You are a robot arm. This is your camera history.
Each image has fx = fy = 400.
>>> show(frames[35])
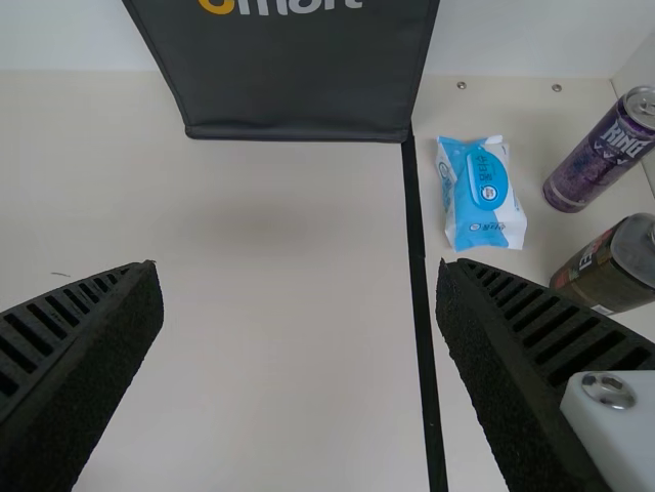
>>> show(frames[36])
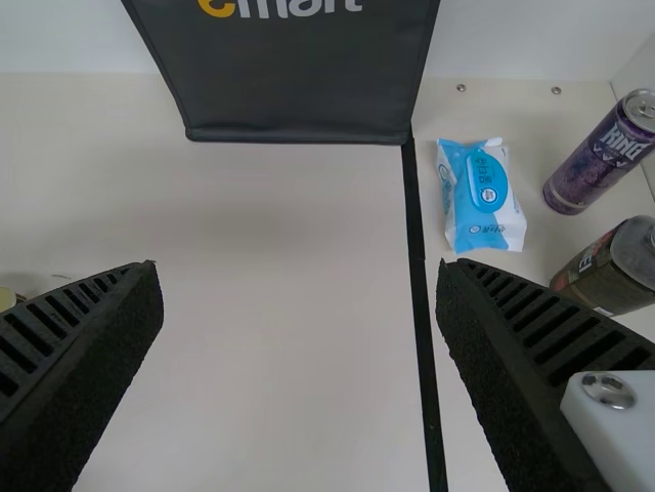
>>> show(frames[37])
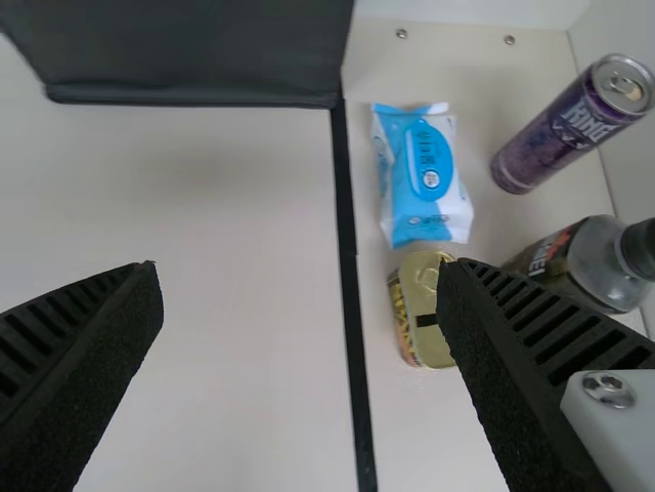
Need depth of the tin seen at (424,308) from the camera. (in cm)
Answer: Maybe 34.4 cm.
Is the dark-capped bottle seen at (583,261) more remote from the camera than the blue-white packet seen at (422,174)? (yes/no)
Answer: no
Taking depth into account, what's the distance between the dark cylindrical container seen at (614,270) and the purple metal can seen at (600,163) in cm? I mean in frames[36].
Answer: Just about 13.4 cm.
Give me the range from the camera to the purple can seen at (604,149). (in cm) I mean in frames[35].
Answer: About 40.2 cm from the camera.
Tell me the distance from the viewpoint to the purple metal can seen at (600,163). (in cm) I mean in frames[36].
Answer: The camera is 41.5 cm from the purple metal can seen at (600,163).
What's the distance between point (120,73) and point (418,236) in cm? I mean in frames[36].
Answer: About 49.4 cm.
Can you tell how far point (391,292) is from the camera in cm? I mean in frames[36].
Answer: The depth is 45.6 cm.
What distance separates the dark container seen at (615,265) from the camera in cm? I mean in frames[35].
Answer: 34.1 cm or so.
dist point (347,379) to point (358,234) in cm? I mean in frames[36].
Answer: Straight line: 16.9 cm.
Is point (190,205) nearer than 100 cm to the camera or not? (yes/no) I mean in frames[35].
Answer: yes
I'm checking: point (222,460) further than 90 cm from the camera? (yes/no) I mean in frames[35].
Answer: no
